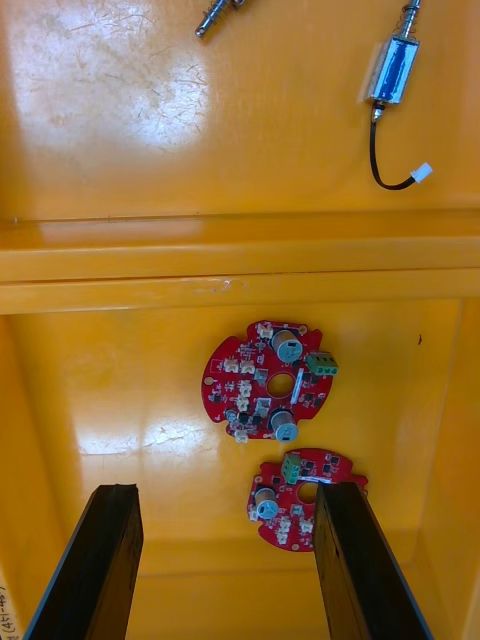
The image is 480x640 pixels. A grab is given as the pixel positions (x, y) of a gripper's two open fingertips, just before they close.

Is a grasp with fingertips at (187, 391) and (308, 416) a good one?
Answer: Yes

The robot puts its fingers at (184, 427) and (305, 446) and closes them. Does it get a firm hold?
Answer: No

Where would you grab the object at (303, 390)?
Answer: [[211, 332], [340, 364]]

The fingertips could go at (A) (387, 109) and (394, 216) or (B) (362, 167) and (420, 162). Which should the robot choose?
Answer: B

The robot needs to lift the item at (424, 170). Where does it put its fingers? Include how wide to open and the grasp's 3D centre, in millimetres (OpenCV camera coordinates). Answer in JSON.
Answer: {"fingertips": [[358, 166], [424, 159]], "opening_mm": 36, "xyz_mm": [87, -80, 211]}

